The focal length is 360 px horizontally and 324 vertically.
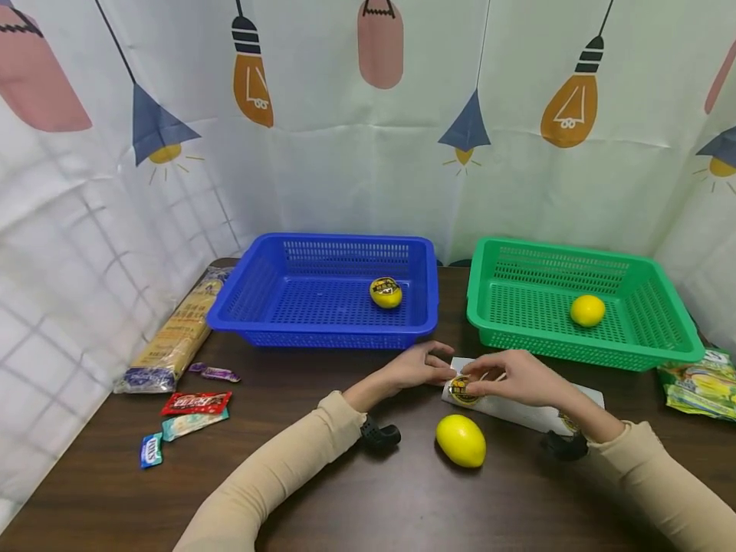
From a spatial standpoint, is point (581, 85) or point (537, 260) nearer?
point (581, 85)

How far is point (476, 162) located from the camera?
2.197ft

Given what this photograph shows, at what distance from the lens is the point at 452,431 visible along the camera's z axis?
461 millimetres

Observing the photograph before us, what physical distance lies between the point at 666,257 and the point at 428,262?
58.1cm

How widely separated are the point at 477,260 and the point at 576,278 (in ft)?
0.786

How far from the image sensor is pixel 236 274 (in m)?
0.645

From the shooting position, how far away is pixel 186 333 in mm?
642

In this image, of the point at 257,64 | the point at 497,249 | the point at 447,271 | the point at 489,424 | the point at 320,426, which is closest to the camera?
the point at 320,426

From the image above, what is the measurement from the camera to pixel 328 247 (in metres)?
0.770

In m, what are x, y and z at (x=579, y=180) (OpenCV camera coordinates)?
(0.401, -0.202, 0.630)

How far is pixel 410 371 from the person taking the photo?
50.5 centimetres

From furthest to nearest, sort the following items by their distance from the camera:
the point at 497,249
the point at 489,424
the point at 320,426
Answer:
the point at 497,249 > the point at 489,424 > the point at 320,426

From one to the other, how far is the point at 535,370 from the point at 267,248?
0.538 m

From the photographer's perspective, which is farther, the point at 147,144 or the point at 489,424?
the point at 147,144

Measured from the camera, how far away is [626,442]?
0.351 metres

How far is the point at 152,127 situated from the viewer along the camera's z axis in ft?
2.043

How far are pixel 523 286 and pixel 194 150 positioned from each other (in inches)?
27.73

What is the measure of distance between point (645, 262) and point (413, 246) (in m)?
0.448

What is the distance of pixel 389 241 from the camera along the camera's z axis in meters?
0.735

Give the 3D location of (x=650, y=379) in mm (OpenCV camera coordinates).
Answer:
(482, 197, 549)

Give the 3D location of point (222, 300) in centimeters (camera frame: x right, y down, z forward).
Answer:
(-22.6, 4.2, 59.6)

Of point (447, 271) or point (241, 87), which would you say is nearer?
point (241, 87)

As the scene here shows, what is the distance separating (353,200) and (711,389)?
0.724 metres
